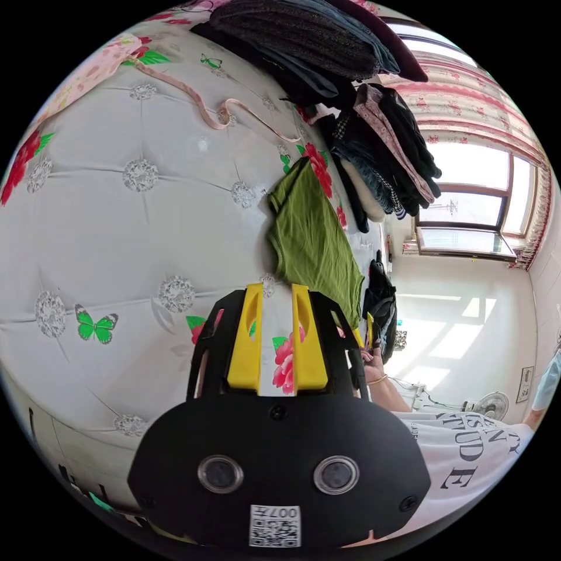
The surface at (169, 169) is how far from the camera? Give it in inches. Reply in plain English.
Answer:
The estimated depth of the surface at (169, 169) from the camera is 5 inches.
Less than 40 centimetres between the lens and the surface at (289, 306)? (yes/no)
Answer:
yes
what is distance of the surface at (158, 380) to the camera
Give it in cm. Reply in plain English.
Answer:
Along the camera's viewing axis, the surface at (158, 380) is 13 centimetres out.
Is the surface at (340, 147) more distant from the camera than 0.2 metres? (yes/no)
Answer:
yes
